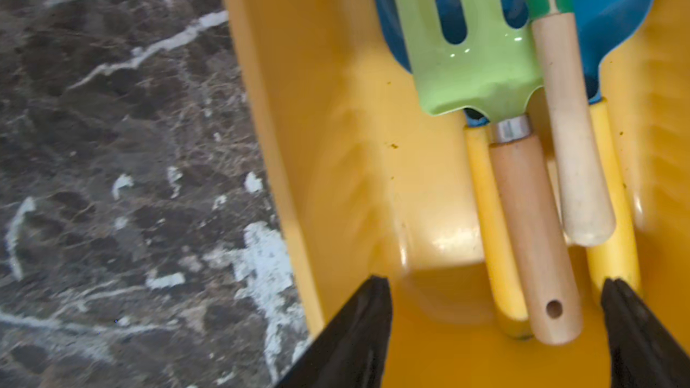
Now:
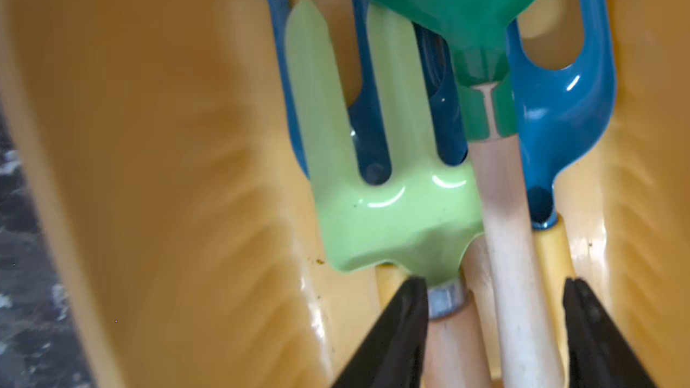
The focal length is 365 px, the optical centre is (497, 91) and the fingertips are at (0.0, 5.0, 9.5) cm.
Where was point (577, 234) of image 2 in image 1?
[616, 117]
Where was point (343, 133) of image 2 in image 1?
[428, 6]
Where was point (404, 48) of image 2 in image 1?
out of view
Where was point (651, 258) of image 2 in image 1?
[679, 128]
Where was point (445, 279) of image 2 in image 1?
[514, 116]
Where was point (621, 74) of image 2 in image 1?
out of view
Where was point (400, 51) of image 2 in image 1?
out of view
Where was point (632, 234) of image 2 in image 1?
[661, 117]
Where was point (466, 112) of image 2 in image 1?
out of view
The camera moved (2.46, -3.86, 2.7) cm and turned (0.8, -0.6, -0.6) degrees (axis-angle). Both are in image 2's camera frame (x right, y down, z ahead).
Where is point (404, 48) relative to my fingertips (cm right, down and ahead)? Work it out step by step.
Match in image 1: out of view, so can't triangulate
Depth ≈ 11.4 cm
Right of the camera = (x - centre x) × depth / focal length = (404 - 497) × 11.4 / 365 = -2.9 cm
Down from the camera = (y - centre y) × depth / focal length = (48 - 91) × 11.4 / 365 = -1.3 cm
From the fingertips = (right, down, depth) - fingertips = (-2.9, -1.3, 11.4) - (0.0, 5.0, 9.5) = (-2.9, -6.3, 1.9) cm
Between the fingers? no
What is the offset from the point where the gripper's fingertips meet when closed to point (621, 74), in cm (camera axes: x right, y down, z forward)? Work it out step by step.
Match in image 1: out of view, so can't triangulate
Depth ≈ 13.3 cm
Right of the camera = (x - centre x) × depth / focal length = (621 - 497) × 13.3 / 365 = 4.5 cm
Down from the camera = (y - centre y) × depth / focal length = (74 - 91) × 13.3 / 365 = -0.6 cm
From the fingertips = (right, down, depth) - fingertips = (4.5, -0.6, 13.3) - (0.0, 5.0, 9.5) = (4.5, -5.6, 3.8) cm
Between the fingers? no
